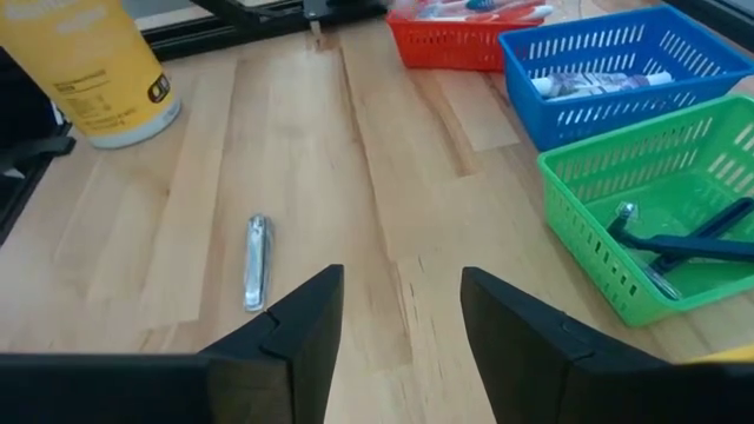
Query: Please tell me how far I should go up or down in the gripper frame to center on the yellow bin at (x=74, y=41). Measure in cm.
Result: up: 8.1 cm
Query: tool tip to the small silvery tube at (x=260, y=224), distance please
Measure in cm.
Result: 21.2 cm
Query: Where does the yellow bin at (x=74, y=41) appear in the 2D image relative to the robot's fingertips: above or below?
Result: above
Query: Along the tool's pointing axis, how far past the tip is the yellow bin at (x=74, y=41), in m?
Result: 0.264 m
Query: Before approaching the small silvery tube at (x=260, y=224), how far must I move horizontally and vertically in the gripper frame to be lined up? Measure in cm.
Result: left: 9.9 cm, down: 5.6 cm
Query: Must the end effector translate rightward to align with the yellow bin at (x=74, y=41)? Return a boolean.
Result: false
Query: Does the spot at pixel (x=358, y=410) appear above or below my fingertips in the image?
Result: below
